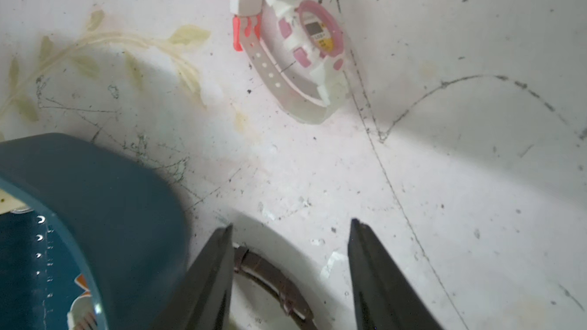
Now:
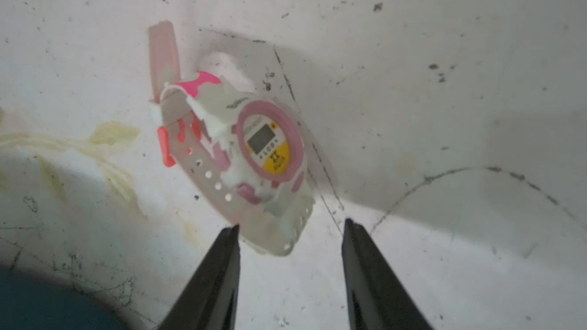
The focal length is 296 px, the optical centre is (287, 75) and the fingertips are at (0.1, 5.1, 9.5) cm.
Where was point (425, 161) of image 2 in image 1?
[443, 68]
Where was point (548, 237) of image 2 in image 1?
[542, 140]
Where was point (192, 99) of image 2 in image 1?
out of view
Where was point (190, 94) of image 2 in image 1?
out of view
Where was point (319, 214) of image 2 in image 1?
[348, 111]
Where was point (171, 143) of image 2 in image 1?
[240, 32]
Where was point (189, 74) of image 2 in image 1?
out of view
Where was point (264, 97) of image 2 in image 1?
[317, 4]
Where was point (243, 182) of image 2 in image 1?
[300, 46]
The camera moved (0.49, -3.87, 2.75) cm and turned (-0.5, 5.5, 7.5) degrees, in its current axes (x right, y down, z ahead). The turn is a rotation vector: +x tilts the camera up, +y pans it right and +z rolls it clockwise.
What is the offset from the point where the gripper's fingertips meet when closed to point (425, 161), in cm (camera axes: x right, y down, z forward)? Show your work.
In image 1: (443, 68)
Lens distortion: small
Corrected for the turn = (443, 68) rotated by (0.5, -5.5, -7.5) degrees = (406, 48)
Shift in y = 48 − 161 = -113 px
Pixels from centre = 48 − 75 = -27 px
Depth = (focal length × move down − pixels from centre × move ahead) / shift = (296 × (-3.87) − (-27) × 2.75) / (-113) = (-1145.52 − (-74.25)) / (-113) = -1071.27 / (-113) = 9.5 cm
Right of the camera ≈ 4.5 cm
Down from the camera ≈ 2.6 cm
From the fingertips = (right, down, depth) − fingertips = (4.5, 2.6, 9.5) − (0.1, 5.1, 9.5) = (4.4, -2.5, 0.0) cm
Is that point where the fingertips would close? no
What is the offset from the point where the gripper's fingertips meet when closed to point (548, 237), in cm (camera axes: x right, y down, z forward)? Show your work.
In image 1: (542, 140)
Lens distortion: small
Corrected for the turn = (542, 140) rotated by (0.5, -5.5, -7.5) degrees = (501, 103)
Shift in y = 103 − 237 = -134 px
Pixels from centre = 103 − 75 = 28 px
Depth = (focal length × move down − pixels from centre × move ahead) / shift = (296 × (-3.87) − 28 × 2.75) / (-134) = (-1145.52 − 77) / (-134) = -1222.52 / (-134) = 9.1 cm
Right of the camera ≈ 8.0 cm
Down from the camera ≈ 4.7 cm
From the fingertips = (right, down, depth) − fingertips = (8.0, 4.7, 9.1) − (0.1, 5.1, 9.5) = (7.9, -0.4, -0.4) cm
Is that point where the fingertips would close? no
